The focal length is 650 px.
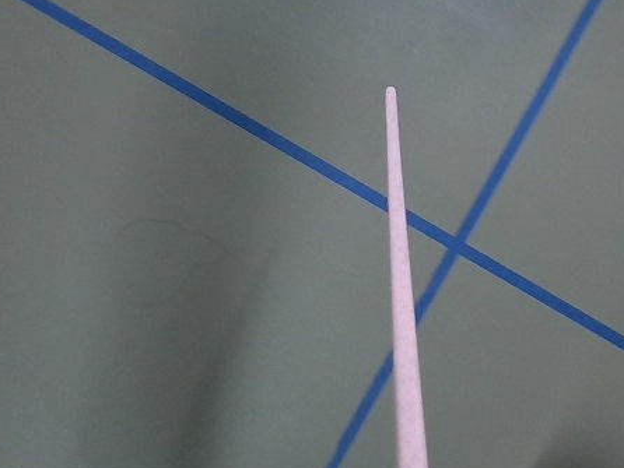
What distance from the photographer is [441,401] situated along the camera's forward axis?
514 mm

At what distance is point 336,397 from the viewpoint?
0.51 m

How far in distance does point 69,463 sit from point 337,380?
8.25 inches

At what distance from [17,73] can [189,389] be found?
0.879 feet

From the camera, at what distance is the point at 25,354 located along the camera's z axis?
0.50m

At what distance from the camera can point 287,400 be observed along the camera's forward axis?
511 millimetres

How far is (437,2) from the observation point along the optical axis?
0.49 m

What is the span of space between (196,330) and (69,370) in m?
0.10

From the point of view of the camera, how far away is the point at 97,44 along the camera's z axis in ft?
1.59

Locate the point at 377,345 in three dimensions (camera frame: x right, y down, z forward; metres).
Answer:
(0.051, 0.087, 0.509)

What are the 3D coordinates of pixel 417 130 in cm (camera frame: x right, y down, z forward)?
(8.2, -8.1, 49.6)

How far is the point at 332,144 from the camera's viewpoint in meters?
0.49

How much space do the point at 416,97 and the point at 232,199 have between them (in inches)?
6.37

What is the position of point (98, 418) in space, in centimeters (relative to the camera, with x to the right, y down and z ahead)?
(-15.9, 13.8, 50.8)

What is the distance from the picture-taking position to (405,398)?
16.3 centimetres

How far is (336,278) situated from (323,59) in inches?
6.68

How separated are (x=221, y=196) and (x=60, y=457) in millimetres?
229

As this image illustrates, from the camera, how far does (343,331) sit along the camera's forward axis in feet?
1.67
